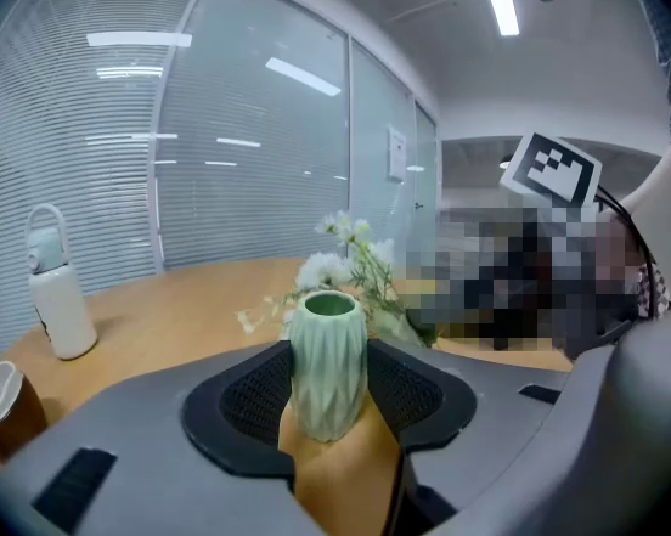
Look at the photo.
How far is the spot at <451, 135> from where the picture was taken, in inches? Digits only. 80.9
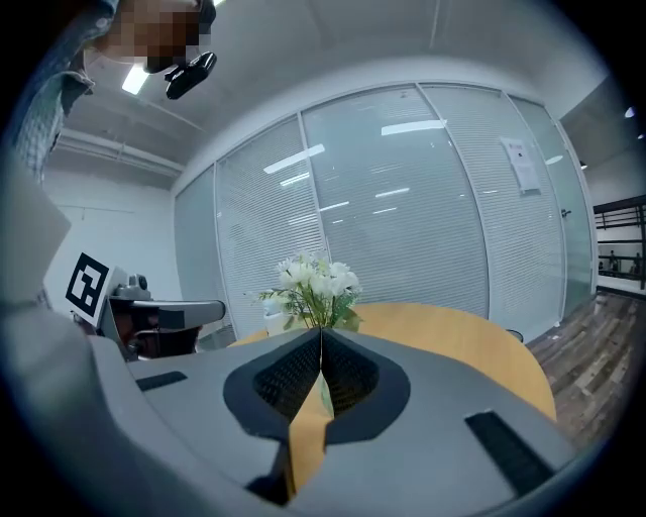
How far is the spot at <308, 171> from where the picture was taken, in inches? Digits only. 41.6
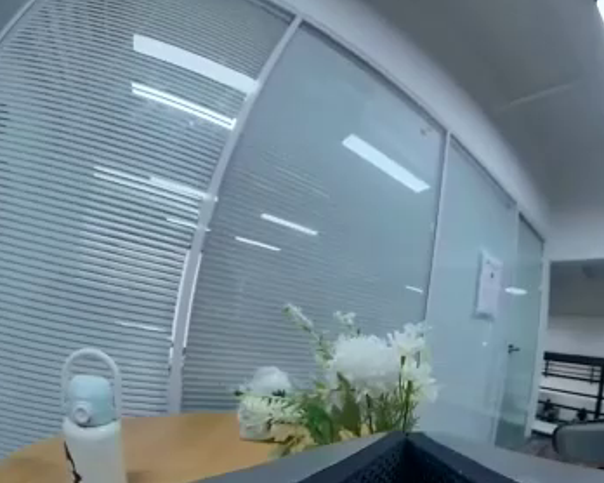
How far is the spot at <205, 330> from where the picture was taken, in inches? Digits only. 33.3
